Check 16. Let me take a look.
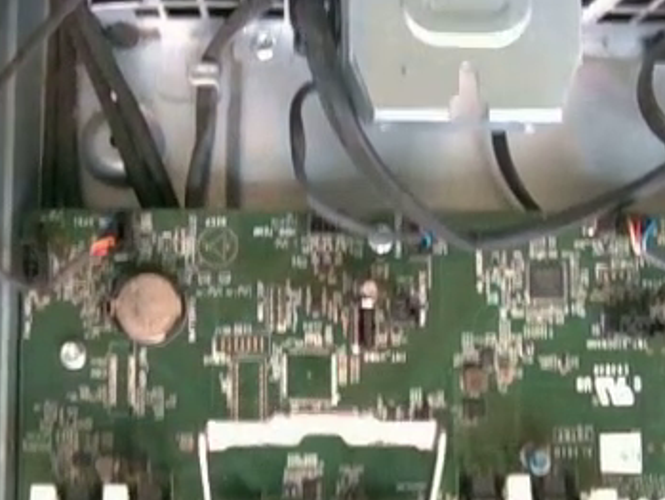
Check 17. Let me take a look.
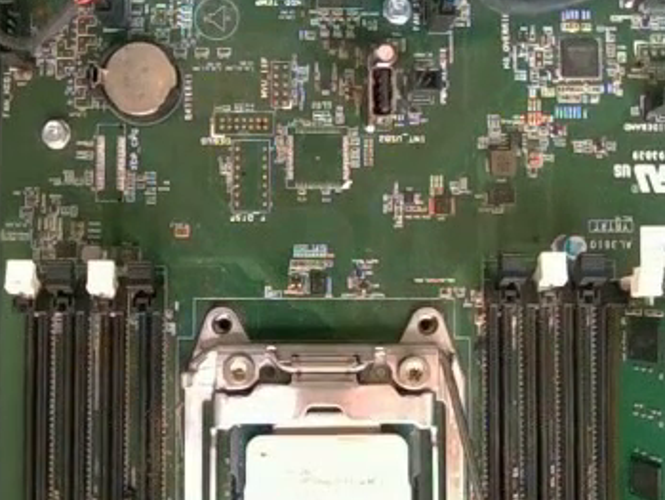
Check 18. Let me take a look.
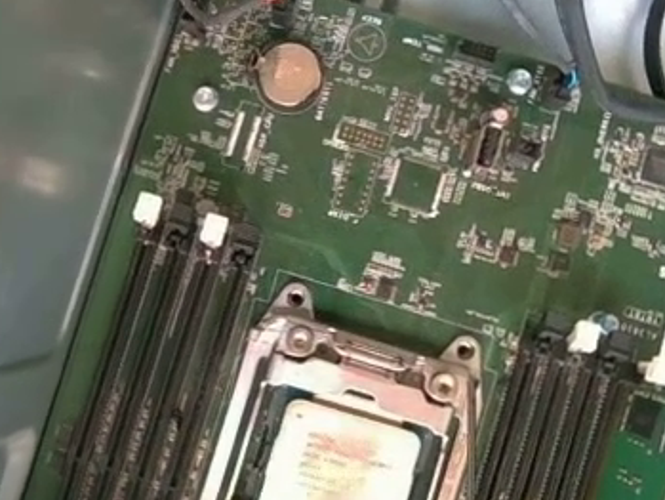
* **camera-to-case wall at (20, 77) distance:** 149 mm
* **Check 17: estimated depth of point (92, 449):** 199 mm
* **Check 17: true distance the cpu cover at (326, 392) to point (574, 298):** 70 mm
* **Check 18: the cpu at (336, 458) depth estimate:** 228 mm
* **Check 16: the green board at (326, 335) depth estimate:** 232 mm
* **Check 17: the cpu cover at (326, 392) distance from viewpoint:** 199 mm
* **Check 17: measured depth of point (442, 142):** 212 mm
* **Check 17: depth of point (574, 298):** 204 mm
